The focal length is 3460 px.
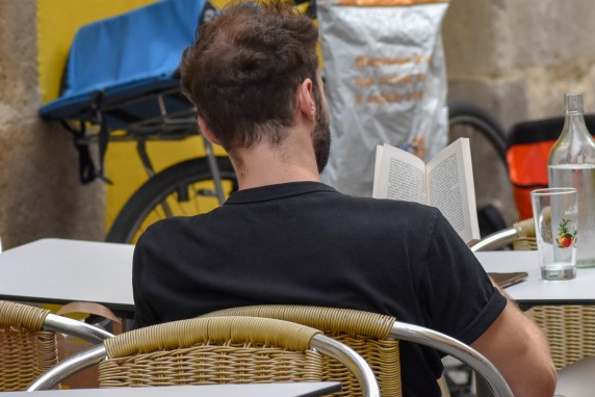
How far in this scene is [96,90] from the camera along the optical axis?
33.1 ft

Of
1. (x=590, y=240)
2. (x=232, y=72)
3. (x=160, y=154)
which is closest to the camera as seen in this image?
(x=232, y=72)

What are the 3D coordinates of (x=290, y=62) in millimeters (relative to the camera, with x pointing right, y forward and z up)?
(-10, 5326, 209)

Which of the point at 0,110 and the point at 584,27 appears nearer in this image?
the point at 0,110

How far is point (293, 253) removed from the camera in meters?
5.10

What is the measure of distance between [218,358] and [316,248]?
1.27 feet

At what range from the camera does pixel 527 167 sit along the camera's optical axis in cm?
961

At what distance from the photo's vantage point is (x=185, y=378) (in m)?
4.77

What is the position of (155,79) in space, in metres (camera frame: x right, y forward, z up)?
(-0.40, 9.78, 0.34)

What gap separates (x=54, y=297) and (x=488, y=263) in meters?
0.99

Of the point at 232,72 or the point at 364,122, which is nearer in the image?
the point at 232,72

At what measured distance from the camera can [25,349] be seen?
550cm

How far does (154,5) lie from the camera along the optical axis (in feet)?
34.5

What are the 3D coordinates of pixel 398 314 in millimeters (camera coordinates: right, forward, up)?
(148, 5060, -170)

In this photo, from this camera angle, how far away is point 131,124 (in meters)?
10.4

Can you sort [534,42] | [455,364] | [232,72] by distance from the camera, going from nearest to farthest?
[232,72]
[455,364]
[534,42]

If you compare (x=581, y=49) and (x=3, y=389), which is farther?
(x=581, y=49)

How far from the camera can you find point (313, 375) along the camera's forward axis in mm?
4643

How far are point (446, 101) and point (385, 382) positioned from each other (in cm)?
842

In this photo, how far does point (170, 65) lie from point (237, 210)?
482 cm

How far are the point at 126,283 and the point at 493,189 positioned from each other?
24.3 ft

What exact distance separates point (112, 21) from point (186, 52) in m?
5.26

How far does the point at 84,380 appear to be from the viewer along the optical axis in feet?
19.5
